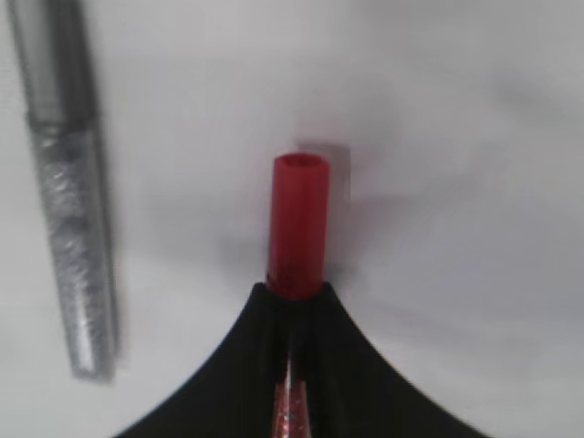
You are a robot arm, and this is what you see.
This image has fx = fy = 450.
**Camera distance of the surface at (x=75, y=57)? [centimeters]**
10.0 centimeters

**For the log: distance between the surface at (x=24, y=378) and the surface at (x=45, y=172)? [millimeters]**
112 millimeters

